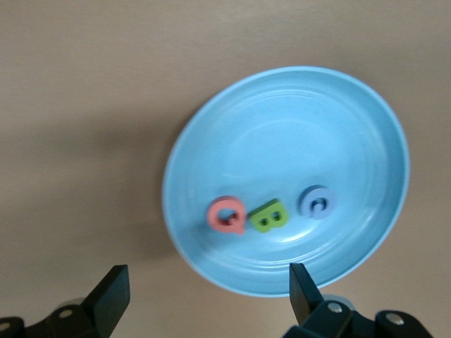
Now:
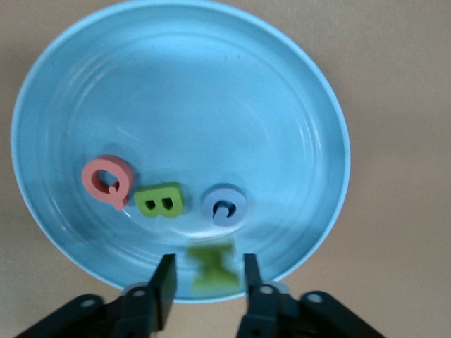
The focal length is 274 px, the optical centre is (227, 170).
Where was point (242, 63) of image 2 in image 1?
[301, 96]
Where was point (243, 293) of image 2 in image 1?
[356, 266]
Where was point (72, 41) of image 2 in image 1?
[190, 126]
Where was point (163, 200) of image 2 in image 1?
[272, 215]
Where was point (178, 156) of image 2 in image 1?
[272, 178]
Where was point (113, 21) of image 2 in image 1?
[213, 103]
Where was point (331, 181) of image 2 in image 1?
[394, 154]
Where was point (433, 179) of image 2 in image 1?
out of view
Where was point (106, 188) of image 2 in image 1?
[227, 221]
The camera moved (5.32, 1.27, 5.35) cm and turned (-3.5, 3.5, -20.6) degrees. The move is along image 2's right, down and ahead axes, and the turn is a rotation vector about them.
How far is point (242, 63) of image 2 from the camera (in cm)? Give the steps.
Same point in image 1: (301, 96)
Lens distortion: small
Without the rotation = (301, 96) rotated by (3.5, -3.5, 20.6) degrees = (309, 108)
Disparity in x = 309 - 242 = 67 px
Pixels from centre = 309 - 227 = 82 px
Depth = (focal length · move right - pixels from centre · move ahead) / disparity = (274 · 5.32 - 82 · 5.35) / 67 = (1457.68 - 438.7) / 67 = 1018.98 / 67 = 15.2 cm
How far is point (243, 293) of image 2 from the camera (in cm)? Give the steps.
Same point in image 1: (356, 266)
Lens distortion: small
Without the rotation = (356, 266) rotated by (3.5, -3.5, 20.6) degrees = (297, 280)
Disparity in x = 297 - 243 = 54 px
Pixels from centre = 297 - 227 = 70 px
Depth = (focal length · move right - pixels from centre · move ahead) / disparity = (274 · 5.32 - 70 · 5.35) / 54 = (1457.68 - 374.5) / 54 = 1083.18 / 54 = 20.1 cm
